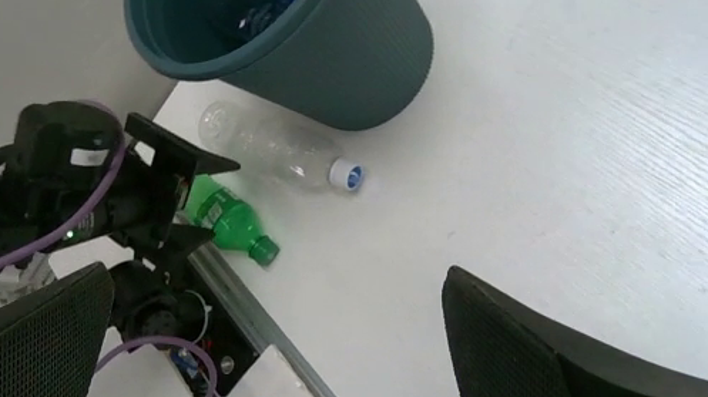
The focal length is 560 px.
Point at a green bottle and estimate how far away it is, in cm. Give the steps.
Location: (215, 208)
Edges: (215, 239), (247, 205)
Apparent span = √((247 − 215)² + (239 − 205)²) = 47 px
Actual span ≈ 5.4 cm
Depth = focal length × actual span ÷ apparent span = 560 × 5.4 ÷ 47 = 64.3 cm
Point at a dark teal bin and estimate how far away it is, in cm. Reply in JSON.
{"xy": [345, 59], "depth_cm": 46.0}
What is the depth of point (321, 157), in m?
0.59
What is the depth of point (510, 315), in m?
0.11
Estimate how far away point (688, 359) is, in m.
0.42
